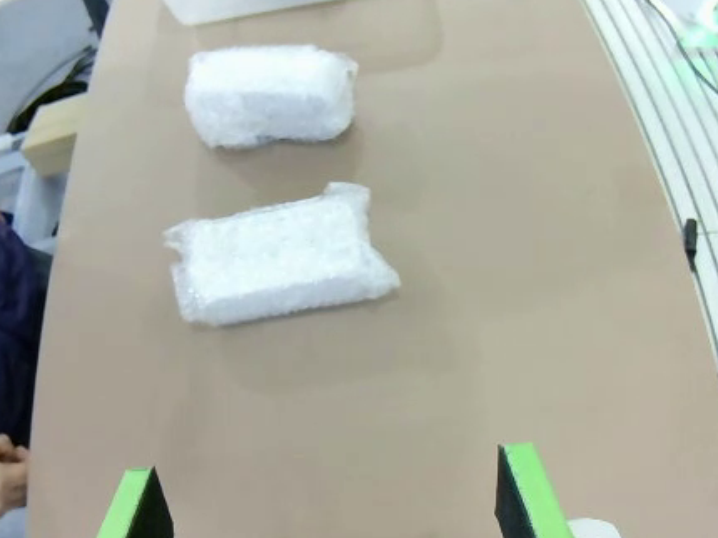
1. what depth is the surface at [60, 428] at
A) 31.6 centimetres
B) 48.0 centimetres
B
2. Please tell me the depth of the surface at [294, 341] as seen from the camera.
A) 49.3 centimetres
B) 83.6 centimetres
A
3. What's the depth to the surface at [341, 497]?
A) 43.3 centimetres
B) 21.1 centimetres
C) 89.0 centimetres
A
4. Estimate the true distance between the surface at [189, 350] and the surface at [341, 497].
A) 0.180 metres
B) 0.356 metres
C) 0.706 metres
A
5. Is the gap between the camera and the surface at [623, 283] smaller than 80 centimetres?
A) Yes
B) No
A
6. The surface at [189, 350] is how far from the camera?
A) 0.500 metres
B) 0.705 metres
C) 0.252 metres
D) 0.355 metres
A
